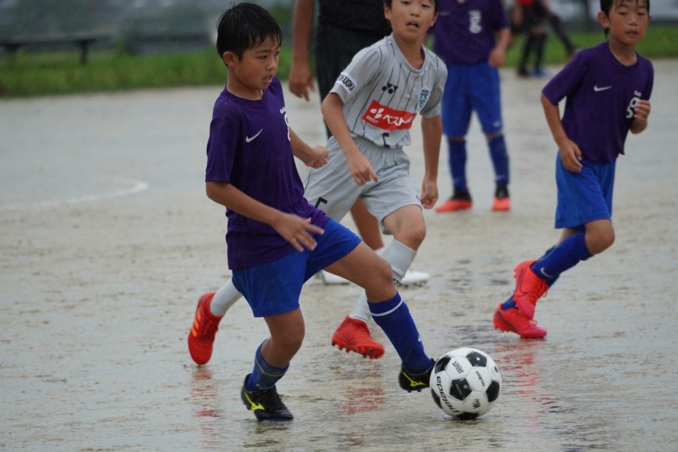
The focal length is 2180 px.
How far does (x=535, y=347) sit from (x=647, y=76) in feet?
4.94

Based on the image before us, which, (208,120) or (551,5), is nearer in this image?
(208,120)

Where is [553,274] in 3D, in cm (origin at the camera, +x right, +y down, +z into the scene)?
(105, 24, 1062)

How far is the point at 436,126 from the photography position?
35.2ft

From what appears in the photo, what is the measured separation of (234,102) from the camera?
7.93 metres

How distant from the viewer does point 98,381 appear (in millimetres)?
9727

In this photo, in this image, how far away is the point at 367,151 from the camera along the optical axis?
1070 cm

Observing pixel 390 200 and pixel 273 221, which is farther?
pixel 390 200

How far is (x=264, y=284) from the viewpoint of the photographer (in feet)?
26.5

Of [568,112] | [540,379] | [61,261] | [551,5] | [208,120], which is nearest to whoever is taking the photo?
[540,379]

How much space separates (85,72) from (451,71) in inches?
1101

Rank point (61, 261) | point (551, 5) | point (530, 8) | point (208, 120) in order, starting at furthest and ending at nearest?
point (551, 5) → point (530, 8) → point (208, 120) → point (61, 261)

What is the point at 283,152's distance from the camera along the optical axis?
26.9ft

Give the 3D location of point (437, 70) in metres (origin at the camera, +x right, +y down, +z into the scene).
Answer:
(0.48, -0.76, 10.62)

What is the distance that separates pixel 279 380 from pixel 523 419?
131cm

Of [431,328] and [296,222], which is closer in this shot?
[296,222]

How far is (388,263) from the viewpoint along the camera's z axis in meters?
8.66

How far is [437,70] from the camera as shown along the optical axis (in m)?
10.6

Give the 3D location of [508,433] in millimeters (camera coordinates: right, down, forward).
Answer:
(612, 750, 7867)

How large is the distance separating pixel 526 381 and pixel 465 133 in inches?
360

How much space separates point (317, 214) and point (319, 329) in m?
2.83

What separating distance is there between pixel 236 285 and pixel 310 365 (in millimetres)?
1675

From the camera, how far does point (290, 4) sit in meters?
52.6
